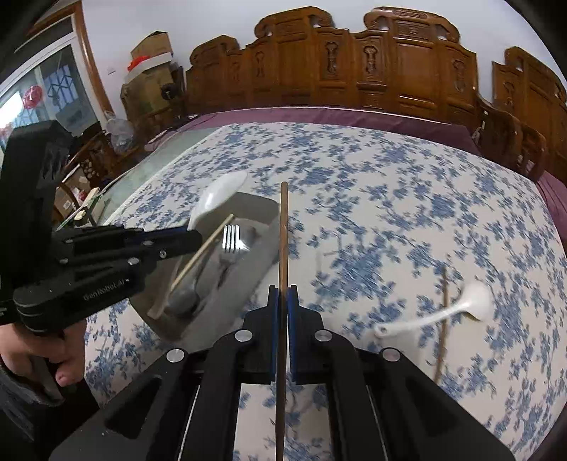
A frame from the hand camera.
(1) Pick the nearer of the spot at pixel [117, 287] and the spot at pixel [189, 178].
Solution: The spot at pixel [117, 287]
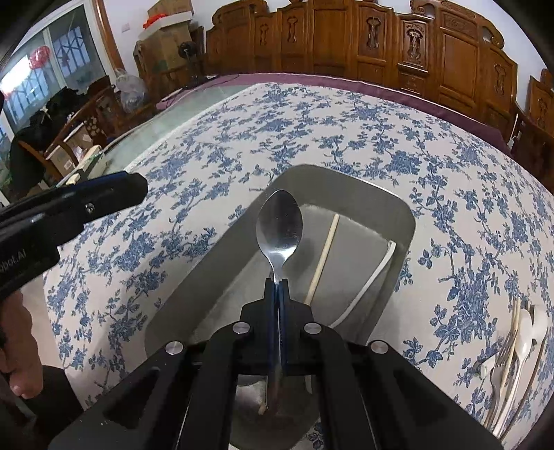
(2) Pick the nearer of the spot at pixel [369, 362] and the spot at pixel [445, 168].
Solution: The spot at pixel [369, 362]
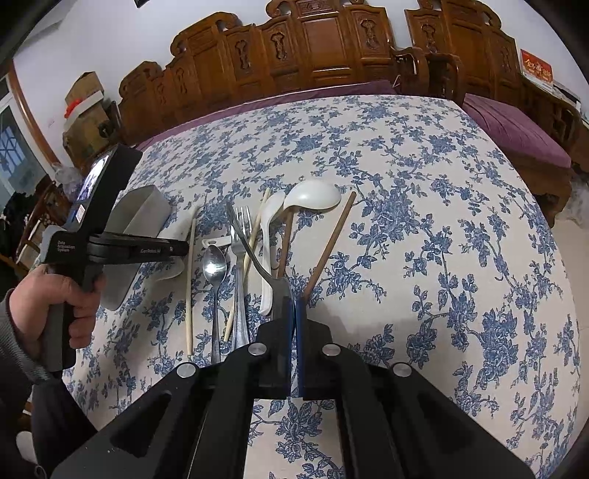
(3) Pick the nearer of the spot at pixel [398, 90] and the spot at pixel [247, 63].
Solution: The spot at pixel [398, 90]
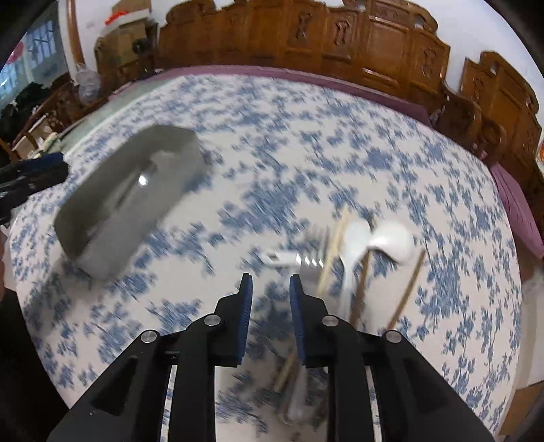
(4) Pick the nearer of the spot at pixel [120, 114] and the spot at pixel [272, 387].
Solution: The spot at pixel [272, 387]
